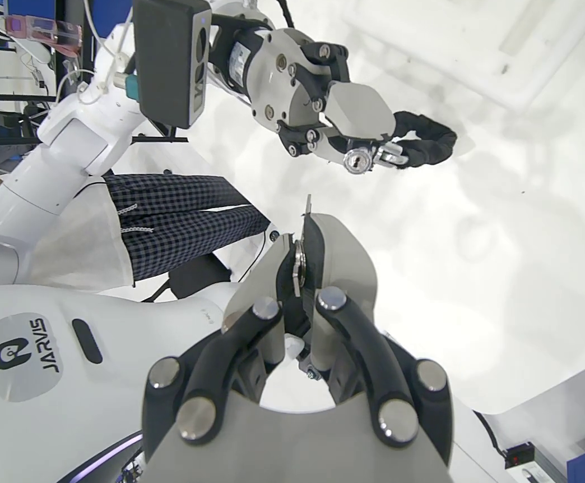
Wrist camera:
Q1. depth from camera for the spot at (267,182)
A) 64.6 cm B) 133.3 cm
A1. A

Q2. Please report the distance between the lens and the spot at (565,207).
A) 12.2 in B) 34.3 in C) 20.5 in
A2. A

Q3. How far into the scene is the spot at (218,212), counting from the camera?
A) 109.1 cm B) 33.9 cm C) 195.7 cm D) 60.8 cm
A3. A

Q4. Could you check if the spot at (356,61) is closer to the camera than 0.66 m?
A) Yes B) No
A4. A

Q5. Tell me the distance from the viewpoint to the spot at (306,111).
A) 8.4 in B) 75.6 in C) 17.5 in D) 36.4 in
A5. A

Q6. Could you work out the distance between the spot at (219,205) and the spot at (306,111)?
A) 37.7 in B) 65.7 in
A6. A

